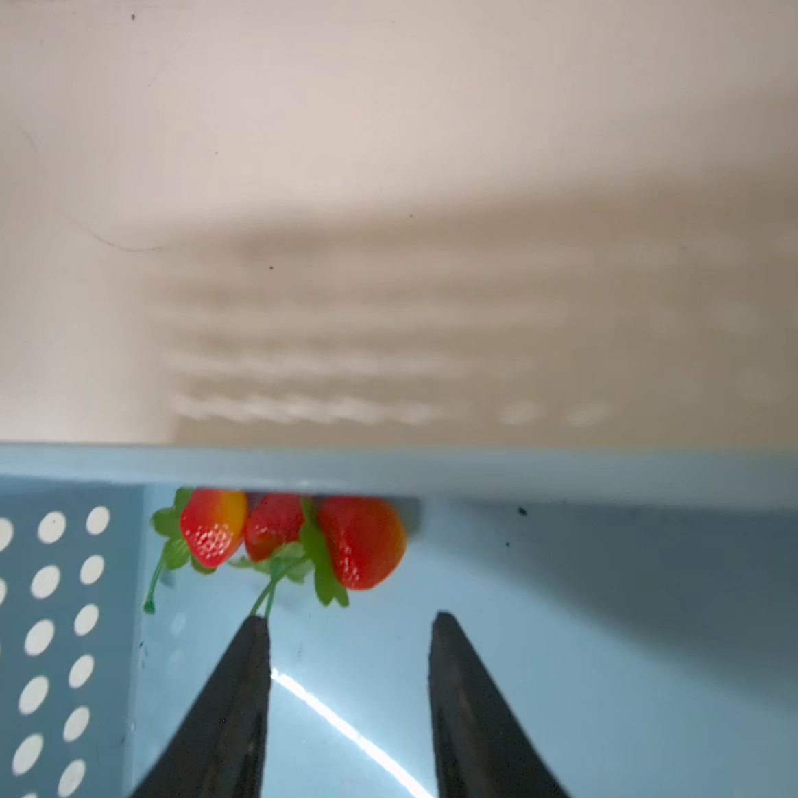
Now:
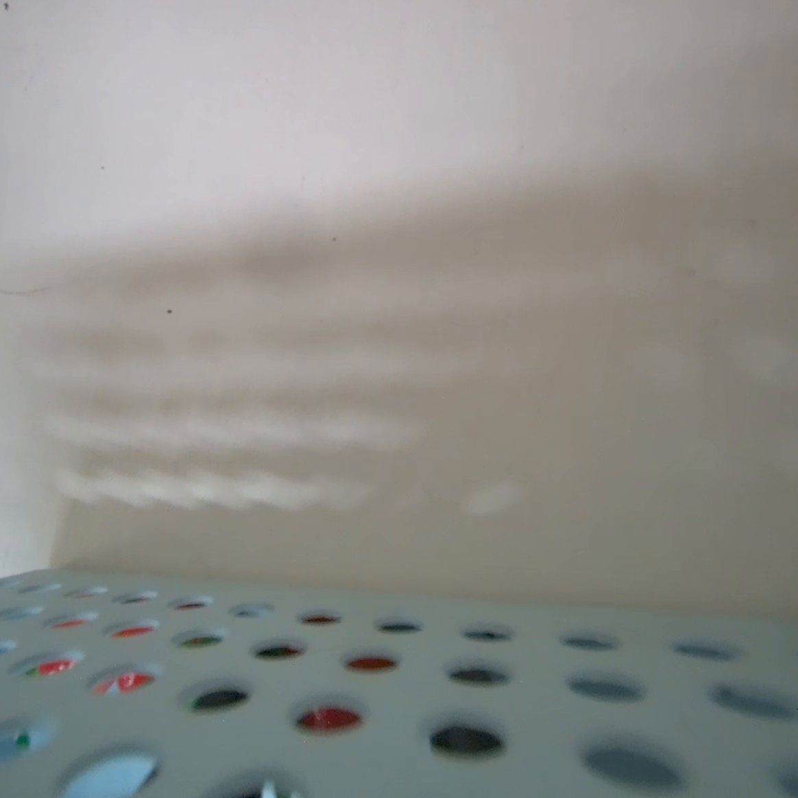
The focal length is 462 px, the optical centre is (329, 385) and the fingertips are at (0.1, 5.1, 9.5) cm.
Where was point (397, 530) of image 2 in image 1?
[454, 437]
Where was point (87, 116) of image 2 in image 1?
[202, 111]
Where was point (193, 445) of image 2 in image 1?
[290, 375]
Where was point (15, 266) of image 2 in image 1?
[134, 229]
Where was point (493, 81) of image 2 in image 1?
[540, 102]
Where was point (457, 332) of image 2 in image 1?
[507, 292]
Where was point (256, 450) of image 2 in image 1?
[342, 378]
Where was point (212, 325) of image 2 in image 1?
[307, 283]
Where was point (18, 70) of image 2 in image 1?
[142, 69]
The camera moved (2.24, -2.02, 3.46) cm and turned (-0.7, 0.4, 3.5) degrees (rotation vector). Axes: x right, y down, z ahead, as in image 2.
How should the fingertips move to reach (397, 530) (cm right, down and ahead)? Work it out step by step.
Same point in image 1: (454, 437)
Lens distortion: small
Corrected for the turn = (454, 437) rotated by (0.7, -0.4, -3.5) degrees = (453, 424)
Disparity in y = 424 - 530 = -106 px
Pixels from centre = 424 - 385 = 39 px
Depth = (focal length * move down - pixels from centre * move ahead) / disparity = (462 * (-2.02) - 39 * 3.46) / (-106) = (-933.24 - 134.94) / (-106) = -1068.18 / (-106) = 10.1 cm
Right of the camera ≈ 1.5 cm
Down from the camera ≈ 3.0 cm
From the fingertips = (right, down, depth) - fingertips = (1.5, 3.0, 10.1) - (0.1, 5.1, 9.5) = (1.4, -2.1, 0.6) cm
Would the fingertips close on that exact spot? maybe
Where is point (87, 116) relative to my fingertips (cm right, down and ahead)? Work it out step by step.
Same point in image 1: (202, 111)
Lens distortion: small
Corrected for the turn = (202, 111) rotated by (0.7, -0.4, -3.5) degrees = (181, 111)
Disparity in x = 181 - 87 = 94 px
Pixels from centre = 181 - 329 = -148 px
Depth = (focal length * move right - pixels from centre * move ahead) / disparity = (462 * 2.24 - (-148) * 3.46) / 94 = (1034.88 - (-512.08)) / 94 = 1546.96 / 94 = 16.5 cm
Right of the camera ≈ -8.7 cm
Down from the camera ≈ -9.0 cm
From the fingertips = (right, down, depth) - fingertips = (-8.7, -9.0, 16.5) - (0.1, 5.1, 9.5) = (-8.8, -14.1, 7.0) cm
Would the fingertips close on that exact spot? no
